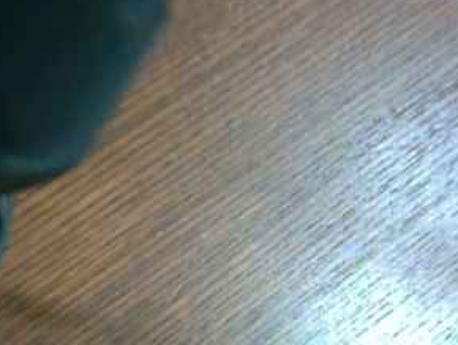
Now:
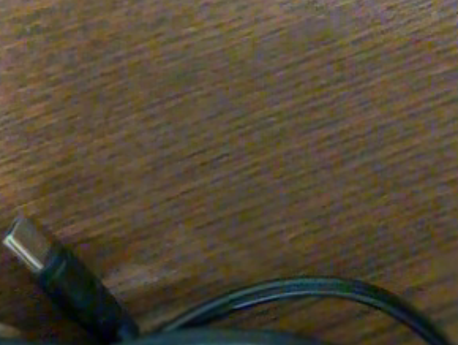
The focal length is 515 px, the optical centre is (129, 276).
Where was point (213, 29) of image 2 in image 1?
out of view
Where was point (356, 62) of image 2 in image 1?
out of view
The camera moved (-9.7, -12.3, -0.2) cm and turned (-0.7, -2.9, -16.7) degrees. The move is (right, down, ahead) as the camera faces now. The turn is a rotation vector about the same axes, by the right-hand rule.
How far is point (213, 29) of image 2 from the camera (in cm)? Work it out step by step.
In image 1: out of view, so can't triangulate
Estimated depth ≈ 8.8 cm
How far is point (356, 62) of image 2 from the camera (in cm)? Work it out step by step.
In image 1: out of view, so can't triangulate
Estimated depth ≈ 9.2 cm
